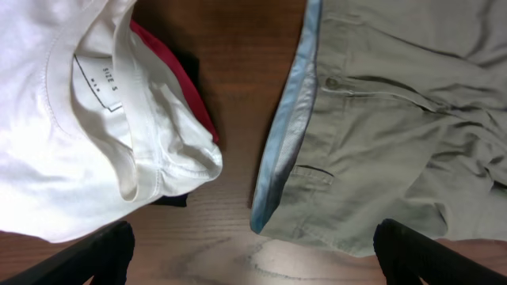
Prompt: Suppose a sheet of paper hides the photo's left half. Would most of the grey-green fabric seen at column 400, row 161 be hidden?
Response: No.

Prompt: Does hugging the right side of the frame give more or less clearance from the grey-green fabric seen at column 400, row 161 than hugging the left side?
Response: Less.

